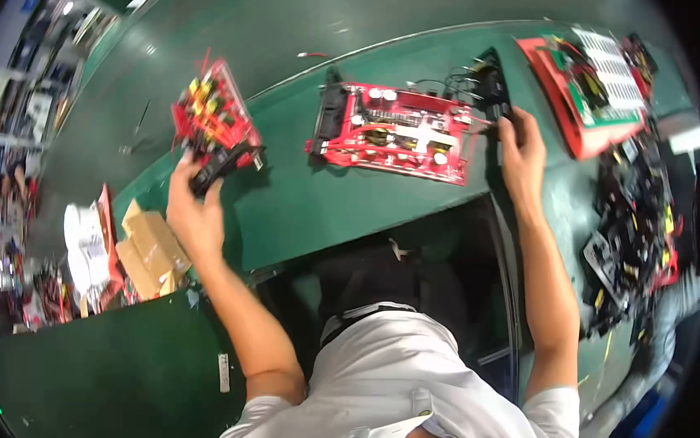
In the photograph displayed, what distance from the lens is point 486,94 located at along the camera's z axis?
30.7 cm

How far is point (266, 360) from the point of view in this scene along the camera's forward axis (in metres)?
0.315

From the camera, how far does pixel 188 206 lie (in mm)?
265

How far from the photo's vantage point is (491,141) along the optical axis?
0.329 metres

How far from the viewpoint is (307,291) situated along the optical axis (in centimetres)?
101.5

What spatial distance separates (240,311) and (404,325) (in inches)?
10.85

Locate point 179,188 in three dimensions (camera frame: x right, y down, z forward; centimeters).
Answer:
(-21.2, -3.8, 26.1)

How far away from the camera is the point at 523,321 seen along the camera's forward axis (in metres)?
0.309

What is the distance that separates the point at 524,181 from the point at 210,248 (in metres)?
0.403

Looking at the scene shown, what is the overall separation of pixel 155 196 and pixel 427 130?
0.529 meters

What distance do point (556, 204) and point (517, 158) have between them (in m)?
0.143

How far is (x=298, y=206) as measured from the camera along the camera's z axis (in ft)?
1.229

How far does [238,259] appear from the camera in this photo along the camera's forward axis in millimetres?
402

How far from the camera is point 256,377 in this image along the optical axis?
0.996 ft

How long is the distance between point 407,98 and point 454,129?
0.091 metres

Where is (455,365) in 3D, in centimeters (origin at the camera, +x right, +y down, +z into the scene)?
(15.3, 20.3, 28.8)

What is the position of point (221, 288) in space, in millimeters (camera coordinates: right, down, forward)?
(-166, 91, 288)

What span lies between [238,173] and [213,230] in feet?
0.467
